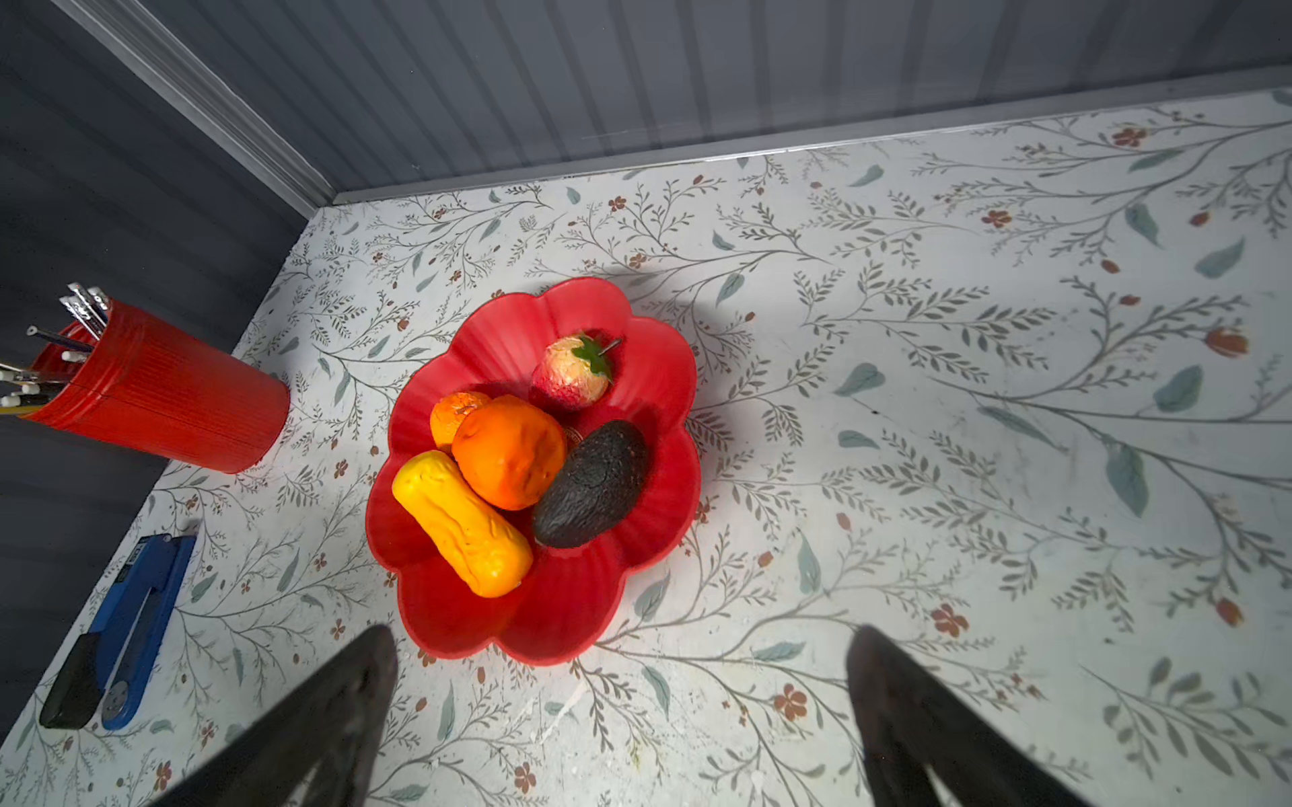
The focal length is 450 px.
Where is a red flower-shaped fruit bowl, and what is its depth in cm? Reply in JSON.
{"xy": [489, 327], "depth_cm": 37.6}
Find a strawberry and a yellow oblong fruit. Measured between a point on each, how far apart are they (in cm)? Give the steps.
Strawberry: at (570, 374), depth ≈ 32.2 cm
Yellow oblong fruit: at (462, 522), depth ≈ 29.7 cm
Gap across the image ≈ 11.4 cm
Depth gap = 32.2 - 29.7 = 2.5 cm
Total distance = √(gap across the image² + depth gap²) = √(11.4² + 2.5²) = 11.7 cm
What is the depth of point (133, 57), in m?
0.514
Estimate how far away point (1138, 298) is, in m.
0.259
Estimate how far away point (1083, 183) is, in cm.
29.5
